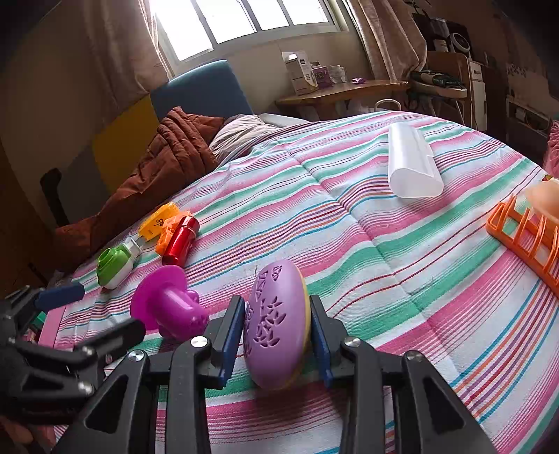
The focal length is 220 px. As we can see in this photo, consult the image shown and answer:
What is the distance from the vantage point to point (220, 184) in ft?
1.088

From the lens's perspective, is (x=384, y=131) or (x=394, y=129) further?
(x=384, y=131)

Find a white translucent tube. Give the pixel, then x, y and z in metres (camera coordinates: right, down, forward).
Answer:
[412, 163], at (0.125, -0.072, 0.155)

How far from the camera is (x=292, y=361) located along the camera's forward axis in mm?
83

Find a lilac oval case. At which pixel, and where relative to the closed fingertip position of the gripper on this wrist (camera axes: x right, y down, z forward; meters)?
(275, 324), offset (0.000, 0.000, -0.037)

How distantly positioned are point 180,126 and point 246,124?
0.185m

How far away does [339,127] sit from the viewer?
0.358m

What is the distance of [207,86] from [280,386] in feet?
3.308

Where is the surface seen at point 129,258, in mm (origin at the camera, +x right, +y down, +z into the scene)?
(-195, 20, 242)

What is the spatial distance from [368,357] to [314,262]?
90mm

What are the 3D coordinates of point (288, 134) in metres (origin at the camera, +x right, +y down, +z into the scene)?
(0.028, -0.223, 0.396)

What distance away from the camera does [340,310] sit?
0.381 ft

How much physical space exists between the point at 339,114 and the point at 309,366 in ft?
2.907

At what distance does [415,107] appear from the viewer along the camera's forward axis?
3.289 feet

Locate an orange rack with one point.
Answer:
[527, 238]

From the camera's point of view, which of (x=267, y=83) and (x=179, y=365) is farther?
(x=267, y=83)

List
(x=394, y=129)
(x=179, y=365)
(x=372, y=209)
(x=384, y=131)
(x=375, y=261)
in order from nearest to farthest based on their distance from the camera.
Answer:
(x=179, y=365), (x=375, y=261), (x=372, y=209), (x=394, y=129), (x=384, y=131)

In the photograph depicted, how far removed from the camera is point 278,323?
9.2cm

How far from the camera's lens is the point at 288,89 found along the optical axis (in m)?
1.016

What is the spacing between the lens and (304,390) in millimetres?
90
